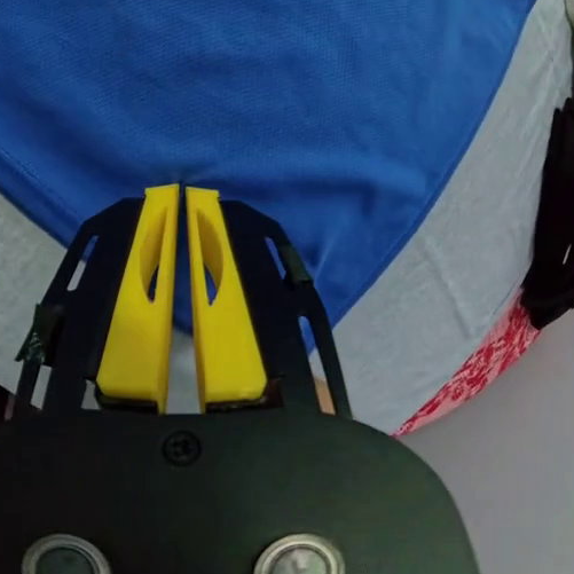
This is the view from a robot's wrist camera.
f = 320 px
Quick check: how far is the surface at x=104, y=203 from the surface at x=221, y=147?
Approx. 7.3 cm.

How far from the surface at x=222, y=159 is the surface at x=24, y=228?
Approx. 12.4 cm.

The surface at x=448, y=154 and the surface at x=221, y=147: which of them is farther from the lens?
The surface at x=448, y=154.

From where this photo was taken, how far away is the surface at x=104, y=203?
Approx. 14.9 cm.

I need the actual distance from the surface at x=22, y=254 to the surface at x=448, y=154, not the on-screen one.
Approx. 30.9 cm.

the depth at the surface at x=222, y=159?
Approx. 16.4 cm.

I'd like the distance from the camera to the surface at x=22, y=254.
Approx. 14.3 cm.

Let me know the depth of the surface at x=24, y=228.
Approx. 13.7 cm.

